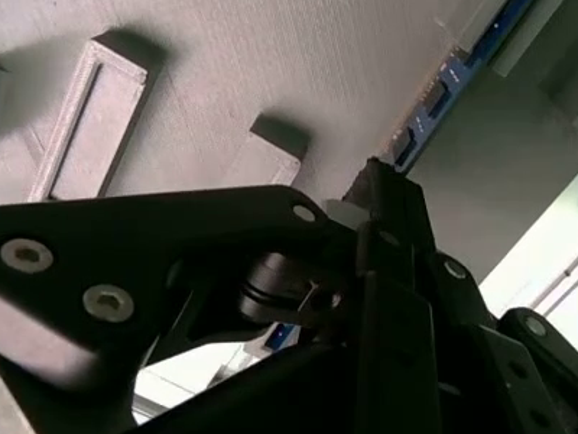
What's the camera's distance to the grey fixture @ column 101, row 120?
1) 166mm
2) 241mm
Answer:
1
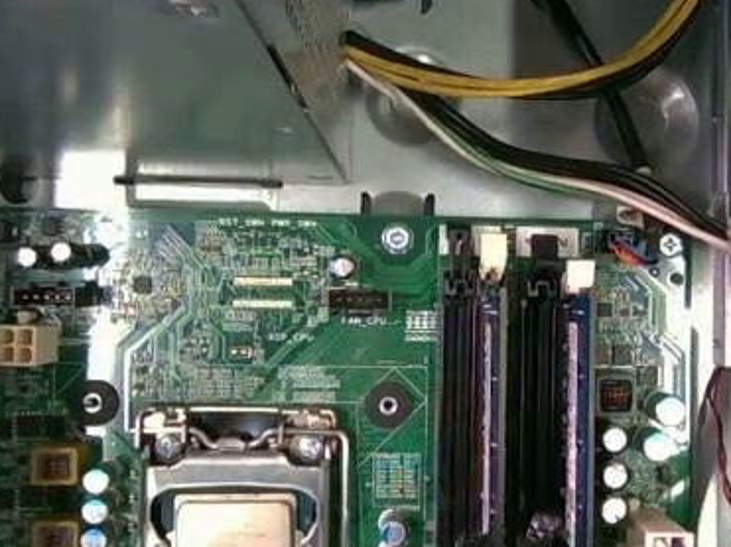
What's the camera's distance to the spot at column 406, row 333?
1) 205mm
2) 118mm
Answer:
1
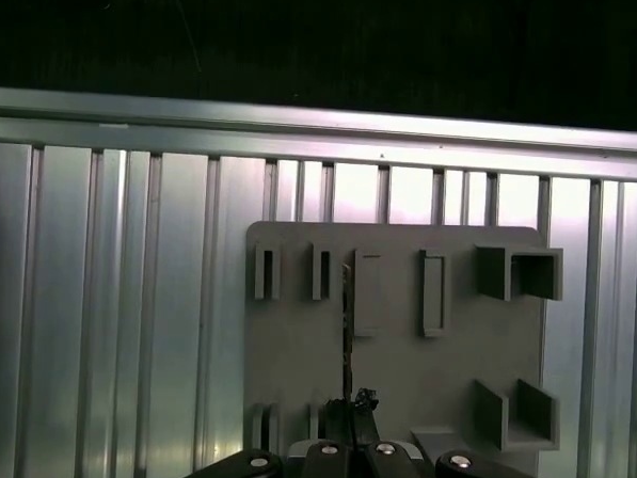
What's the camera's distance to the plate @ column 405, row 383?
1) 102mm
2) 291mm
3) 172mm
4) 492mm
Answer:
2
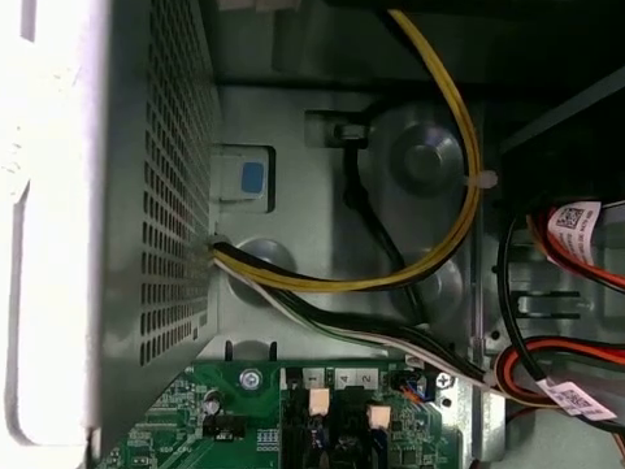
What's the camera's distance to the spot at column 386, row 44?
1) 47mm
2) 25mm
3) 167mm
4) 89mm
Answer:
3
